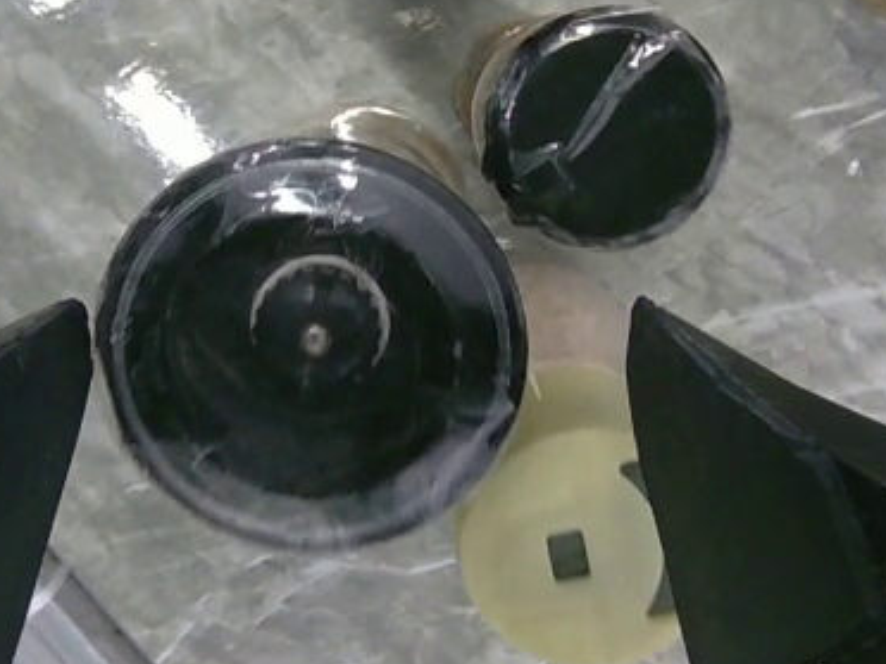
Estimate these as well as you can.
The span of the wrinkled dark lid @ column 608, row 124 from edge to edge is 3.9 centimeters.
